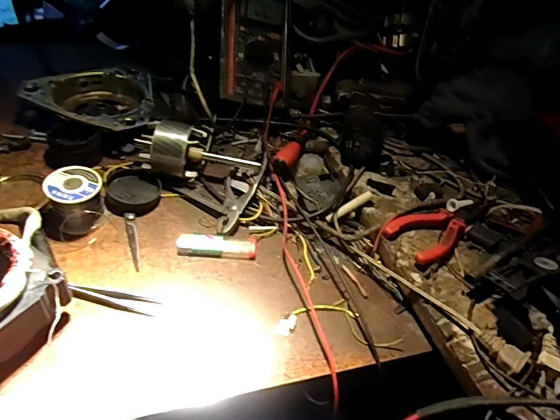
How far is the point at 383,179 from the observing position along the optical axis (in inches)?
20.76

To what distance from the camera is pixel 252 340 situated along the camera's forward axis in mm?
385

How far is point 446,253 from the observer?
436mm

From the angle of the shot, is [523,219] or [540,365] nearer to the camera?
[540,365]

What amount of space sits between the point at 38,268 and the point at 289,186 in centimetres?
28.1

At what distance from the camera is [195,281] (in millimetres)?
412

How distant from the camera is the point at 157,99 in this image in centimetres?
59.6

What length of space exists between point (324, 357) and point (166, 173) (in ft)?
0.907

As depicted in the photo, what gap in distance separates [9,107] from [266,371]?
476mm

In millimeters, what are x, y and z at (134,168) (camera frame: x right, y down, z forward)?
(-175, -49, 494)

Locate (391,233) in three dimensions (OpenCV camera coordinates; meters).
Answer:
(0.122, 0.026, 0.450)

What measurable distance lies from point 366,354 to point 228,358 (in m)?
0.130

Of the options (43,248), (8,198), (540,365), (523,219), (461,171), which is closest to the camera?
(540,365)

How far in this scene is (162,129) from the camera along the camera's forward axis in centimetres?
48.0

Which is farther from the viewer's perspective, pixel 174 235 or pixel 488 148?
pixel 488 148

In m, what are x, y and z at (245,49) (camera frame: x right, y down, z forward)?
(-0.049, -0.227, 0.583)

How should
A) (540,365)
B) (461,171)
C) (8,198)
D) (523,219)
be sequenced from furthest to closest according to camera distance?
1. (461,171)
2. (523,219)
3. (8,198)
4. (540,365)

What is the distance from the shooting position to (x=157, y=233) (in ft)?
1.469

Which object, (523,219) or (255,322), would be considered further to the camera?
(523,219)

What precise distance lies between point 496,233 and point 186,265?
0.356 meters

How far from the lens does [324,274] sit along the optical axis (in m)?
0.444

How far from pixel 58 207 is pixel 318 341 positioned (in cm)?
28.9

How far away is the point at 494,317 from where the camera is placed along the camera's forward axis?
15.61 inches
